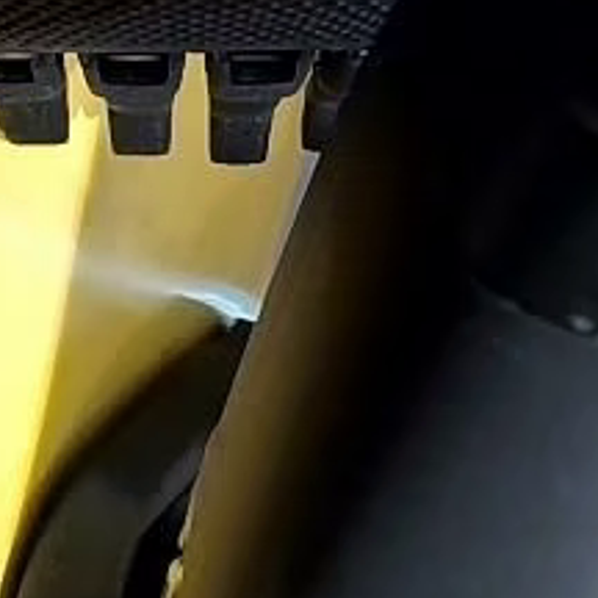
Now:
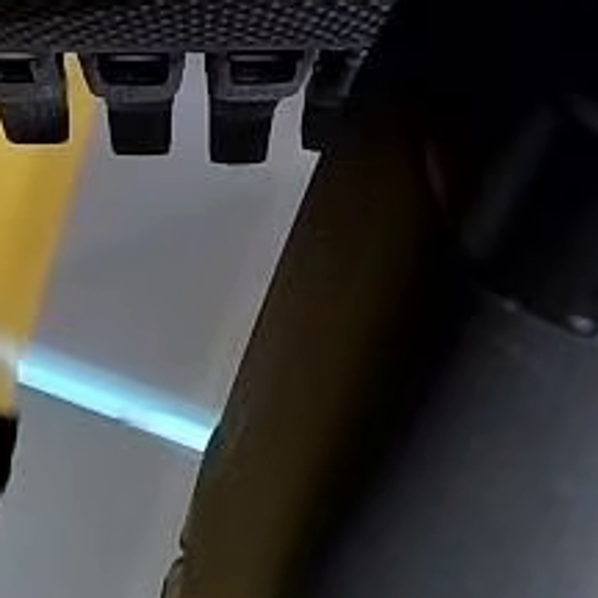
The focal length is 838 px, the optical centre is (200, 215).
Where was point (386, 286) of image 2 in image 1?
on the gripper
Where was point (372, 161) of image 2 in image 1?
on the gripper
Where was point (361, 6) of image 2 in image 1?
on the gripper
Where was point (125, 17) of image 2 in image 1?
on the gripper
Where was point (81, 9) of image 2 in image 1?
on the gripper
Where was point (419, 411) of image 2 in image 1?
on the gripper
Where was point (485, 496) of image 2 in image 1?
on the gripper
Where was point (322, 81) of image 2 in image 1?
on the gripper
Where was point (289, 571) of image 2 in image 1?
on the gripper
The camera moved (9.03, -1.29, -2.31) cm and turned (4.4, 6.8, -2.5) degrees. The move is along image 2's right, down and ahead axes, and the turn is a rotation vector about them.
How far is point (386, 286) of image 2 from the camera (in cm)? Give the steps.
Match in image 1: it moves with the camera, so can't triangulate
Depth by eye ≈ 6.5 cm
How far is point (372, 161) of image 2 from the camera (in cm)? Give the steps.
Match in image 1: it moves with the camera, so can't triangulate
Depth by eye ≈ 6.6 cm
